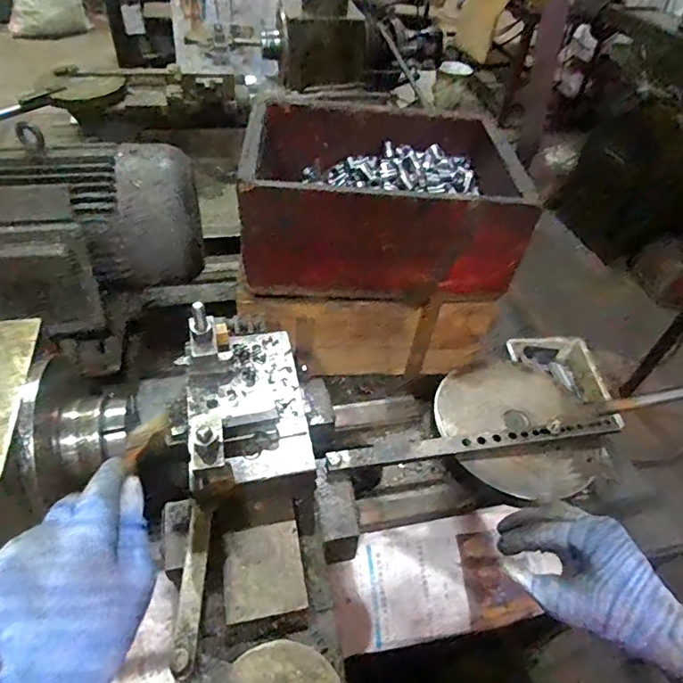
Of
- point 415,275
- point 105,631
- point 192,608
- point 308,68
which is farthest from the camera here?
point 308,68

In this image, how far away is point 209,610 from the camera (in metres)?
0.433

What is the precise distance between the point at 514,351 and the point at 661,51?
1869mm

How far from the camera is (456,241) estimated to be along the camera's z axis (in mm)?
619

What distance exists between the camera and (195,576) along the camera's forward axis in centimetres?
41.9

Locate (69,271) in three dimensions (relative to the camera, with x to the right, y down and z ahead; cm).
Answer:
(-31.8, -8.2, 59.2)

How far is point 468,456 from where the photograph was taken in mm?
550

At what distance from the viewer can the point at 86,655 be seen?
252 millimetres

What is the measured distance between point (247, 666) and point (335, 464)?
0.193m

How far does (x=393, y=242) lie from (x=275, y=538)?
355 millimetres

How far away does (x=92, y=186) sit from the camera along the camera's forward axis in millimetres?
620

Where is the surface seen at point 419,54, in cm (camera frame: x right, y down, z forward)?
(20.4, -74.9, 132.1)

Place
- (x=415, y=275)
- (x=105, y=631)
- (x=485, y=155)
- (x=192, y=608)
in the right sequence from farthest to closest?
(x=485, y=155) → (x=415, y=275) → (x=192, y=608) → (x=105, y=631)

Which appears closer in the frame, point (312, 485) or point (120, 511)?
point (120, 511)

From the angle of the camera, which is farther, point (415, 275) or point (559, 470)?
point (415, 275)

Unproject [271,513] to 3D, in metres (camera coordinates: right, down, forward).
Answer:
(-0.067, 0.165, 0.486)

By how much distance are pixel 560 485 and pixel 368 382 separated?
33.1 cm

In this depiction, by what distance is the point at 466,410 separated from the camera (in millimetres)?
594

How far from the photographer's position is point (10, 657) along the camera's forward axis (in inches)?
10.06

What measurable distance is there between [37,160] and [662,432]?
1930 mm

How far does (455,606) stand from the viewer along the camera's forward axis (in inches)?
22.42

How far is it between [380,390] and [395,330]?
115 mm

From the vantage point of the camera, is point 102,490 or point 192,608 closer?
point 102,490
